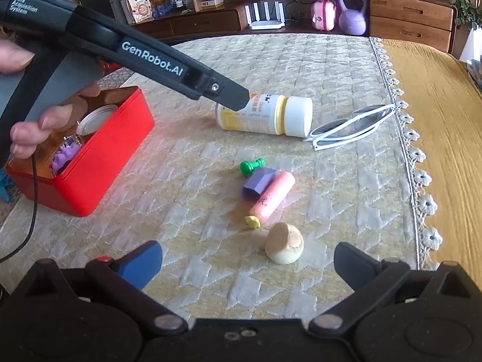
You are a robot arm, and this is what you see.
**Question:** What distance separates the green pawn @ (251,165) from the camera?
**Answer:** 0.264 meters

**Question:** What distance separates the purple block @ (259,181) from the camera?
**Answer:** 0.242 meters

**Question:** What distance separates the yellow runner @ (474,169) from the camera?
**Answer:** 0.227 meters

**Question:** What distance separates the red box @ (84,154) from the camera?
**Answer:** 0.254 meters

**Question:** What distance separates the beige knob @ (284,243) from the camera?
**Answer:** 0.187 meters

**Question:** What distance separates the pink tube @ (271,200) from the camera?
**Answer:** 0.229 meters

